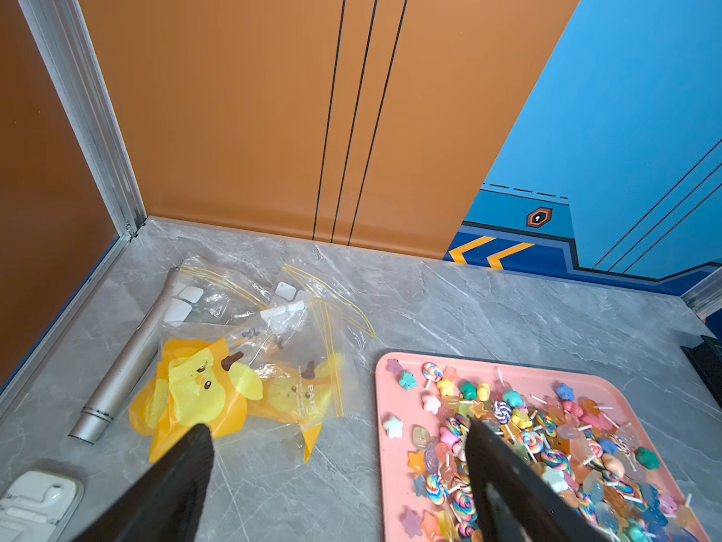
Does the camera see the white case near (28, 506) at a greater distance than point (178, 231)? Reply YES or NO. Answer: NO
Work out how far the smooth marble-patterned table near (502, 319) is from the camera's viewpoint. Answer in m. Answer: I'd estimate 0.549 m.
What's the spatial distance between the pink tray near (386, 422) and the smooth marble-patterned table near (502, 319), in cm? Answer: approx 29.4 cm
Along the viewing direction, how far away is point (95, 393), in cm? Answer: The camera is 30.1 cm from point (95, 393).
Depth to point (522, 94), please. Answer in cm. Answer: Point (522, 94) sits about 43.9 cm away.
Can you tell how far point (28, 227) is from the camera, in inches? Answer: Around 13.0 in.
